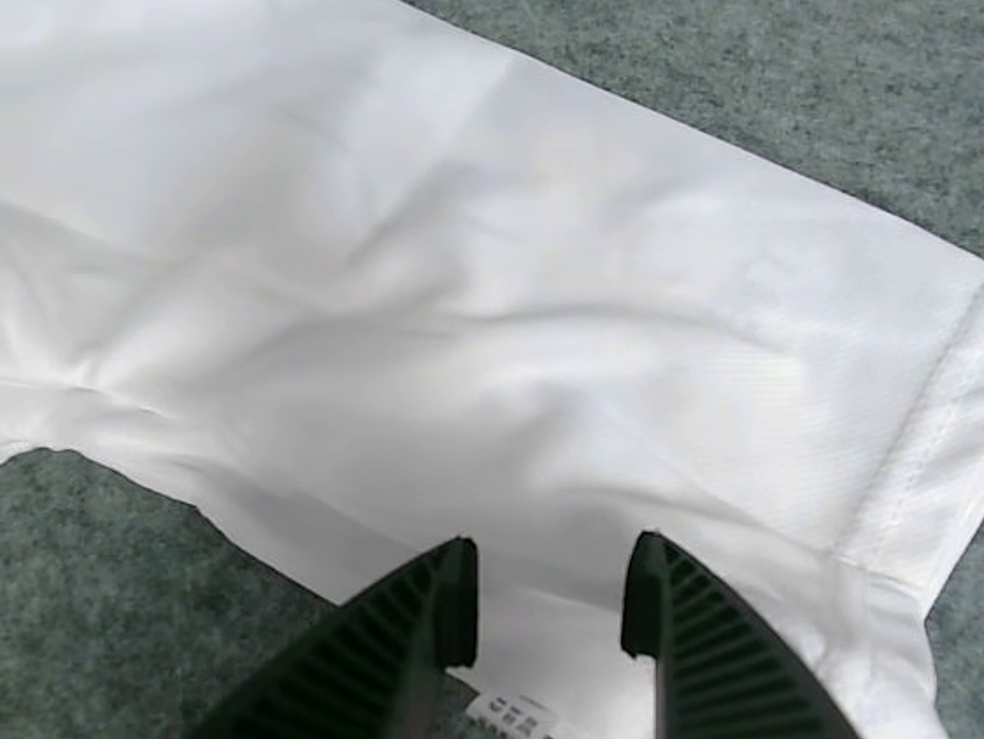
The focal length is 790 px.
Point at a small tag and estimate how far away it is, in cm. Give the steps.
Pixel: (513, 711)
Edges: (480, 694), (546, 737)
Size in the image = √((546 − 480)² + (737 − 694)²) = 79 px
Physical size ≈ 1.5 cm
Depth = focal length × physical size / size in the image = 790 × 1.5 / 79 = 15.0 cm
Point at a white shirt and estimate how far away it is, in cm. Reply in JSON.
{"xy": [528, 311], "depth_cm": 19.1}
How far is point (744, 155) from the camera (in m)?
0.211
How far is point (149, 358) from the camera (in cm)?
17.8
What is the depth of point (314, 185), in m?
0.195
